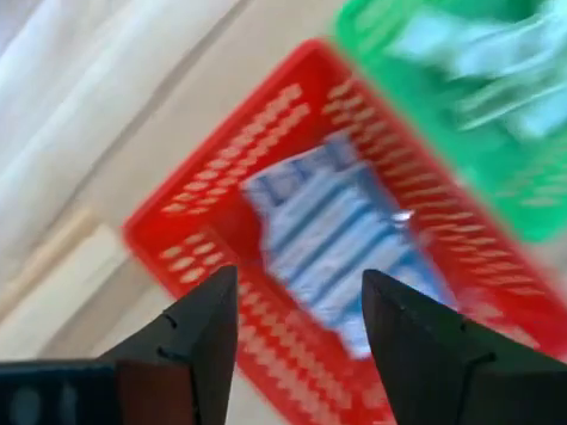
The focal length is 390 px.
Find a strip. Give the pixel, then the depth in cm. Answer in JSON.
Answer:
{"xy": [344, 242], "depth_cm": 20.0}

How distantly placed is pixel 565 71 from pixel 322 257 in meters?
0.133

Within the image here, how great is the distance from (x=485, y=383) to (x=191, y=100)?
189mm

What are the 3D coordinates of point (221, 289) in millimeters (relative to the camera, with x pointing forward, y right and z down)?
(89, -14, 18)

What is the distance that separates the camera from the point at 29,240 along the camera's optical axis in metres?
0.222

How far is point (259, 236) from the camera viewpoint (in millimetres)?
206

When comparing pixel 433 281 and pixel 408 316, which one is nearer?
pixel 408 316

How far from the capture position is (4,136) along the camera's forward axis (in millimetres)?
218

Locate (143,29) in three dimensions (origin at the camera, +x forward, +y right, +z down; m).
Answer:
(0.205, -0.075, -0.098)

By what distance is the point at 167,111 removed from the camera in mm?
208

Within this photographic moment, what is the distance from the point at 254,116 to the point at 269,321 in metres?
0.100

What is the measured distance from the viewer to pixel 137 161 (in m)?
0.212

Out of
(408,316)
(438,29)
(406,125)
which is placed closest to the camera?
(408,316)

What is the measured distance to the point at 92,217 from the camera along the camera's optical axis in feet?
0.713

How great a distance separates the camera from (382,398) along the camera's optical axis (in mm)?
186

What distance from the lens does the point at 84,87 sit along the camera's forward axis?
211 millimetres

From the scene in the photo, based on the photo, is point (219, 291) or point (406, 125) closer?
point (219, 291)

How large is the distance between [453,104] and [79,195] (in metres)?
0.205
